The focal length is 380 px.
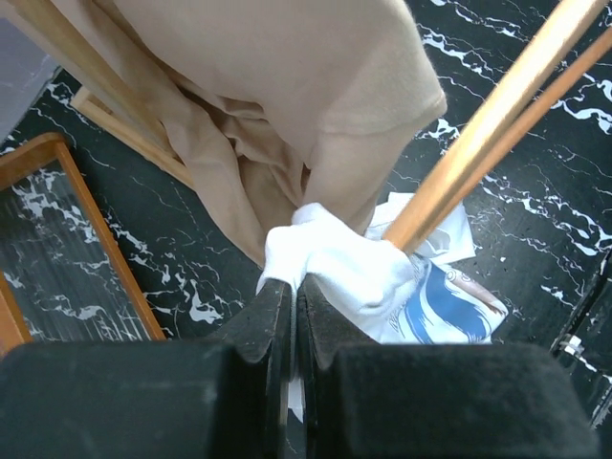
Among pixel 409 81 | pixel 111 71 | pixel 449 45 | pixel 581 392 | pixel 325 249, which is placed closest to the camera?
pixel 409 81

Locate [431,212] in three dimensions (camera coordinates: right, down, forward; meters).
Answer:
(0.056, -0.008, 0.158)

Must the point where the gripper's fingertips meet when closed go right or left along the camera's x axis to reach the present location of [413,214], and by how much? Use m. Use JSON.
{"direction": "right", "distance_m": 0.050}

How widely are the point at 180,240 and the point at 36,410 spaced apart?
443mm

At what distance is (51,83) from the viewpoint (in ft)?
1.618

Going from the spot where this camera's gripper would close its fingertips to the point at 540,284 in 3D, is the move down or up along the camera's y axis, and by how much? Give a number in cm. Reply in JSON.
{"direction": "down", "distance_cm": 4.2}

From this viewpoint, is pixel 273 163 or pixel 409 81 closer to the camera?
pixel 409 81

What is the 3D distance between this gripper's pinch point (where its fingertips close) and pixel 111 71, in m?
0.213

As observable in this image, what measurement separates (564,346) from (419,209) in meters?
0.391

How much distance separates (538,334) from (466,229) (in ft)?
0.477

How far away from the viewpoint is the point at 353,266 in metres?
0.151

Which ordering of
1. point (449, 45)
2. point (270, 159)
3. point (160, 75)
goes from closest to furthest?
point (160, 75), point (270, 159), point (449, 45)

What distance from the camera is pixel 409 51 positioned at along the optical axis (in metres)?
0.110

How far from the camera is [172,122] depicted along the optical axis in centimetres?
35.9

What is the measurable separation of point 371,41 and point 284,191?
309mm

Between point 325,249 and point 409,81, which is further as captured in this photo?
point 325,249

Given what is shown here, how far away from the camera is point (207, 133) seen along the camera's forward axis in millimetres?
374

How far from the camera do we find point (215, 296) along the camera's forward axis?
44.5 centimetres

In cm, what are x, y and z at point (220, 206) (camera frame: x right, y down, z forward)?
(-8.4, -2.7, 40.0)

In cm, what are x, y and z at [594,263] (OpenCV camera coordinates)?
(34.5, 3.7, 43.2)

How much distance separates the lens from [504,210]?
0.444 m

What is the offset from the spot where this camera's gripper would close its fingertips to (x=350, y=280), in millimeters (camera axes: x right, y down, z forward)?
(22, 1, 1)

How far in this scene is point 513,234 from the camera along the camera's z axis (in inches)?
17.33

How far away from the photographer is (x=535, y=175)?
0.449 m

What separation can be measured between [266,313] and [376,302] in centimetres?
7.1

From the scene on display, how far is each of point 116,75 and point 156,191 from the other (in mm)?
215

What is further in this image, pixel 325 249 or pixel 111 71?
pixel 111 71
